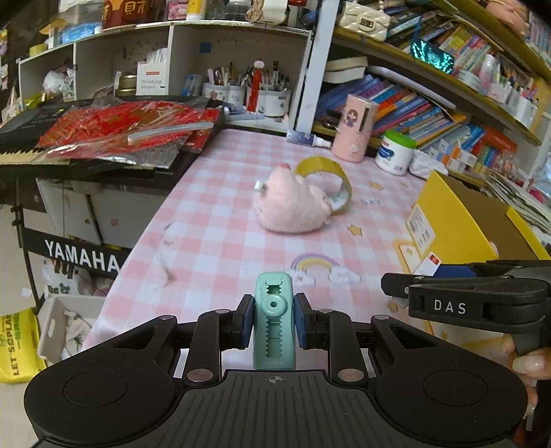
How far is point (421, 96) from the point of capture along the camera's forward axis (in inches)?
25.09

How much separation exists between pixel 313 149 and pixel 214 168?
295 mm

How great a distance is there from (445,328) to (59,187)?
4.565ft

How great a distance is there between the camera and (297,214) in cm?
32.7

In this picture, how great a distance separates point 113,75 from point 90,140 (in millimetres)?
704

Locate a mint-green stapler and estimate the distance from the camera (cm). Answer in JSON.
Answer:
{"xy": [273, 320], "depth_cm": 12.8}

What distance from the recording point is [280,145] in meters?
0.624

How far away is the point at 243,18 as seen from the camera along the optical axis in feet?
1.787

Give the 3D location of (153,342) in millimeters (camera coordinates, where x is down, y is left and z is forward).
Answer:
(34, 41, 73)

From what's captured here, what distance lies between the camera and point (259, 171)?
1.627 ft

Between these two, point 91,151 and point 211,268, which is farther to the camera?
point 91,151

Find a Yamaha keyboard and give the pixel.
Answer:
(35,122)

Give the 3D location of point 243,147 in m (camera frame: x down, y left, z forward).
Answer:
(-0.211, 0.077, 0.576)

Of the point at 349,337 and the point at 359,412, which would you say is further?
the point at 349,337

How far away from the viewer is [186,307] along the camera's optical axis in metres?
0.249

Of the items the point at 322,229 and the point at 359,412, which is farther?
the point at 322,229

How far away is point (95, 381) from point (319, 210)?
0.323 m

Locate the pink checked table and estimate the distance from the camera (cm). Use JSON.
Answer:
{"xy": [213, 220], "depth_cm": 36.1}

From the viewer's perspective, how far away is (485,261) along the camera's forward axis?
225 millimetres

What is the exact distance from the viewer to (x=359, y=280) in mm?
321

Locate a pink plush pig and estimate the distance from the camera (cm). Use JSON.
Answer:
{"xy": [292, 203], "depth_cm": 31.9}
